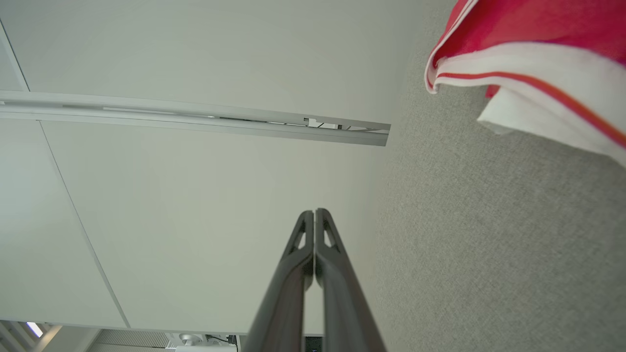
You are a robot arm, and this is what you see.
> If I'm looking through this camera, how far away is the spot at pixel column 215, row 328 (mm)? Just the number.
1007
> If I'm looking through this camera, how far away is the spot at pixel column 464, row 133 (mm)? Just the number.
192
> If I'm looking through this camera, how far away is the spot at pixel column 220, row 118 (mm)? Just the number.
661
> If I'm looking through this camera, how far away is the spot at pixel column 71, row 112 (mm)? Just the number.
640
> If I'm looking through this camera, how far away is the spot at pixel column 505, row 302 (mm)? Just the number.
145
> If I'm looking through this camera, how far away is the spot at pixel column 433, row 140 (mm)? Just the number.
236
